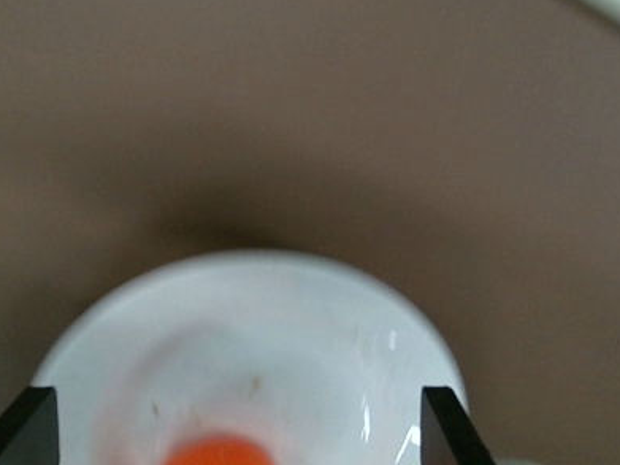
the white plate located at (290, 351) less than 100mm from the end effector fingertips
(yes/no) No
